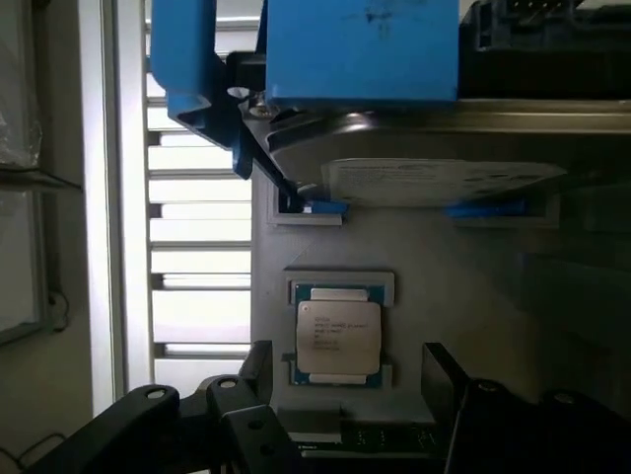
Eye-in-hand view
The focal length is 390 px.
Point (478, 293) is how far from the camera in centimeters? About 20.4 cm
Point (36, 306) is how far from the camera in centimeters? About 97.9 cm
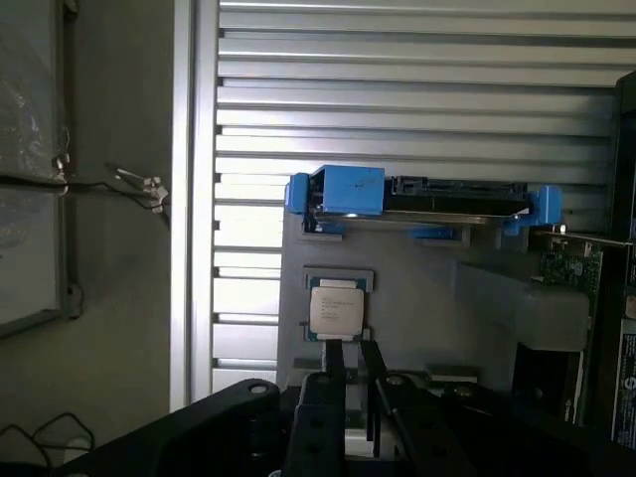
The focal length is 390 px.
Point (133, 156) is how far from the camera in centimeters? About 112.0 cm
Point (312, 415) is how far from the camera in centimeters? About 8.8 cm
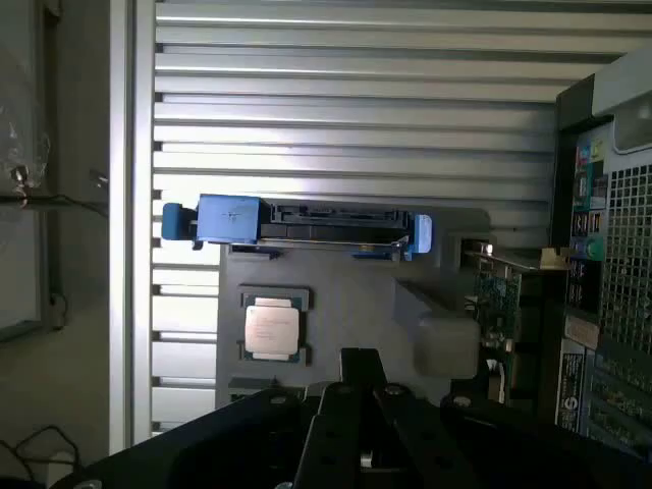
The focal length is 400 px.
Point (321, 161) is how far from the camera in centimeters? About 32.7 cm
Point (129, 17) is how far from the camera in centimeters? About 32.5 cm
